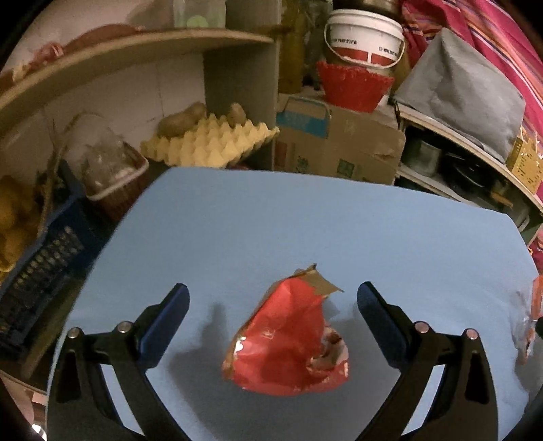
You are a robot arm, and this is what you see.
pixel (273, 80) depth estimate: 0.453 meters
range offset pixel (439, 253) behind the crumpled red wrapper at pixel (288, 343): 0.071 meters
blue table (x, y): (272, 217)
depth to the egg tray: 0.453 meters
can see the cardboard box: Yes
